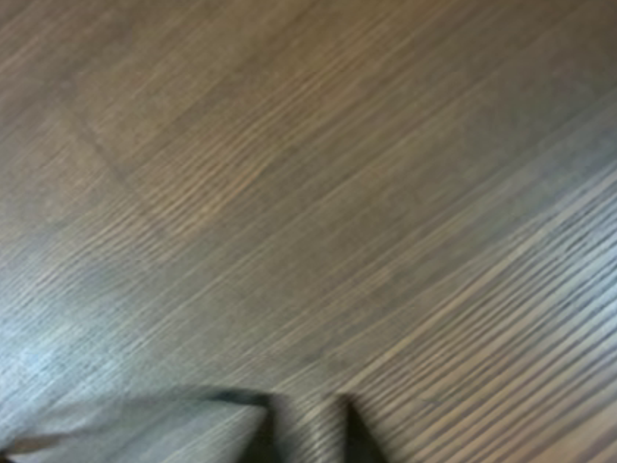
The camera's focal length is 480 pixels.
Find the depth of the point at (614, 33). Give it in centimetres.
24.8 cm
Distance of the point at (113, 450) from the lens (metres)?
0.276 m
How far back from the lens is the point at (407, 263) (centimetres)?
26.2 cm
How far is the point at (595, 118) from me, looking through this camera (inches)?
9.9 in
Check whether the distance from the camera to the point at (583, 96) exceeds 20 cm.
yes
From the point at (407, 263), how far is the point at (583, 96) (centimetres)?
12.9 cm
